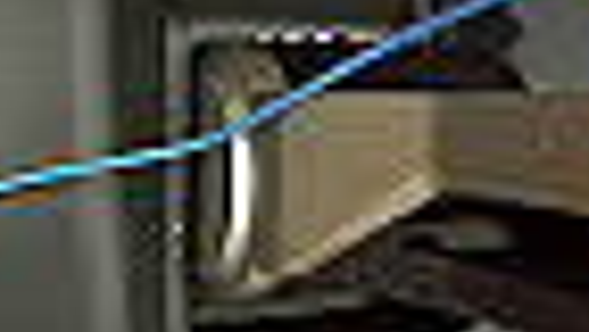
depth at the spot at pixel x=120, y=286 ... 35.7 cm
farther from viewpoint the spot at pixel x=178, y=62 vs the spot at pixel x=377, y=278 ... the spot at pixel x=178, y=62
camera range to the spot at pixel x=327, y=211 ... 27.8 cm
